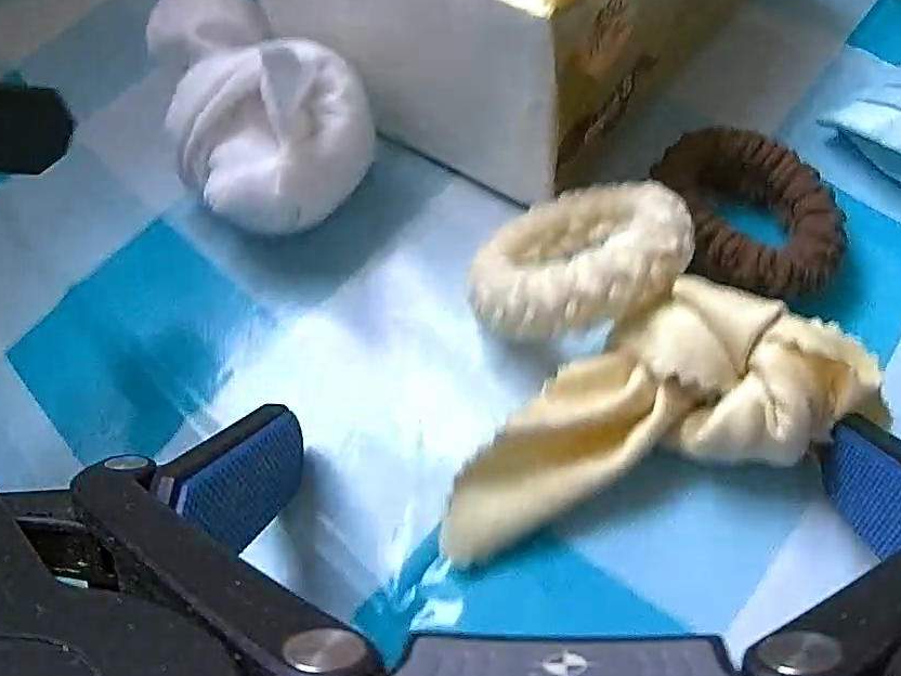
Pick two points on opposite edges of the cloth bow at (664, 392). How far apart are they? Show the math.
True size ≈ 7.0 cm
Endpoints: (482, 449), (848, 335)
Apparent size = √((848 - 482)² + (449 - 335)²) = 383 px
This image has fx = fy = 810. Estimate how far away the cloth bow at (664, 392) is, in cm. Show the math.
Depth = focal length × true size / apparent size = 810 × 7.0 / 383 = 14.8 cm
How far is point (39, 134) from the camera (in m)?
0.139
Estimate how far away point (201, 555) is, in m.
0.069
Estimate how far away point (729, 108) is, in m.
0.217
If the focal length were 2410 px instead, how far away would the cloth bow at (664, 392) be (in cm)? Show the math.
Depth = focal length × true size / apparent size = 2410 × 7.0 / 383 = 44.0 cm
